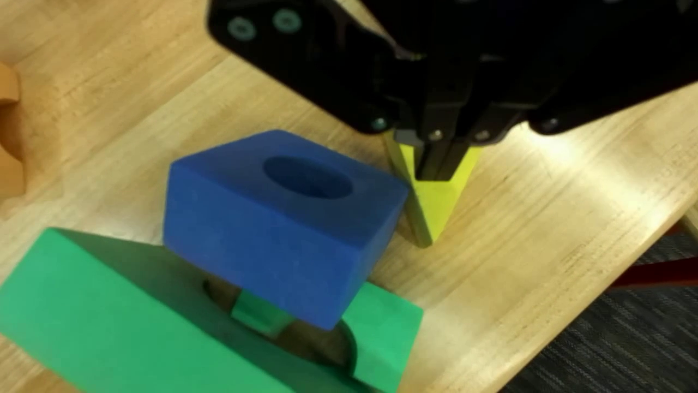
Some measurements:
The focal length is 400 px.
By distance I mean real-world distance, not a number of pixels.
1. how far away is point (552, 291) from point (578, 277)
0.018 metres
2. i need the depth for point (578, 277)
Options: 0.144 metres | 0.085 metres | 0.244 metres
0.244 metres
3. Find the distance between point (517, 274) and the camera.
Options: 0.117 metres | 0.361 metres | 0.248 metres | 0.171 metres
0.248 metres
